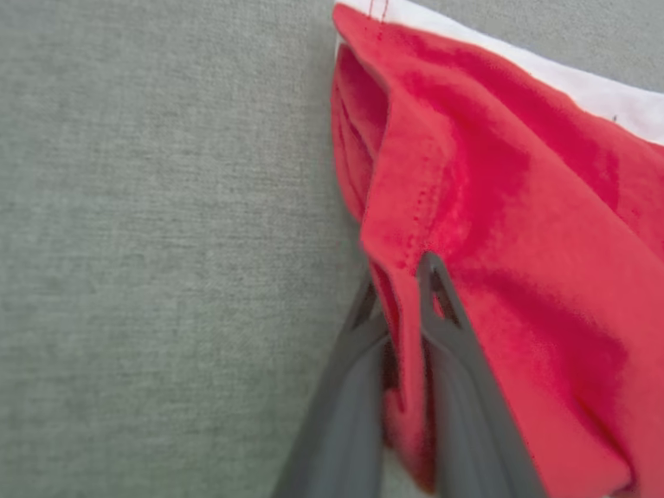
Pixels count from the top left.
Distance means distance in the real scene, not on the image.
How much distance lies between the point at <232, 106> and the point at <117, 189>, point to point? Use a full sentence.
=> The distance separating the point at <232, 106> and the point at <117, 189> is roughly 4.2 cm.
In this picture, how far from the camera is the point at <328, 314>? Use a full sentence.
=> The camera depth at the point at <328, 314> is 12.3 cm.
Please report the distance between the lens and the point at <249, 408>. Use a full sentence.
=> The image puts the point at <249, 408> at a depth of 11.3 cm.
